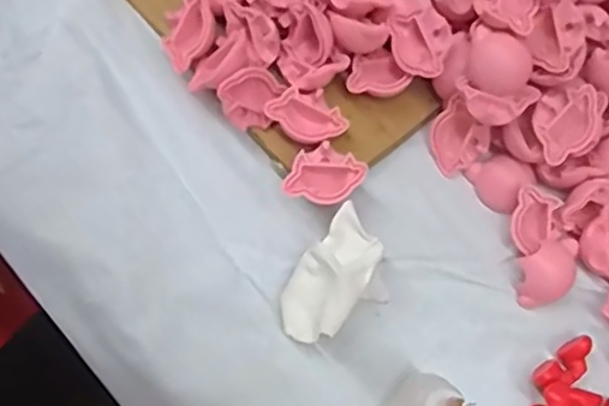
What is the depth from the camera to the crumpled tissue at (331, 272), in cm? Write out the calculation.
Edges: (373, 236), (292, 338)
Physical size parallel to the image plane ~ 5.9 cm
Size in pixels = sqrt((373 - 292)**2 + (338 - 236)**2) = 130 px
Focal length ~ 690 px
Distance from the camera = focal length * physical size / size in pixels = 690 * 5.9 / 130 = 31.3 cm
